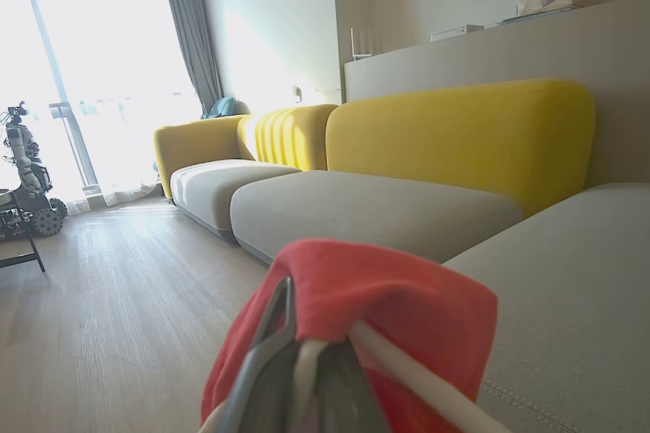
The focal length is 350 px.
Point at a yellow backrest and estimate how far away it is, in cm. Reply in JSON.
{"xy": [495, 138], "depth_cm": 112.7}
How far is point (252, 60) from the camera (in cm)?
311.4
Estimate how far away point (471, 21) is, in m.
1.723
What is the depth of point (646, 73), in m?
1.013
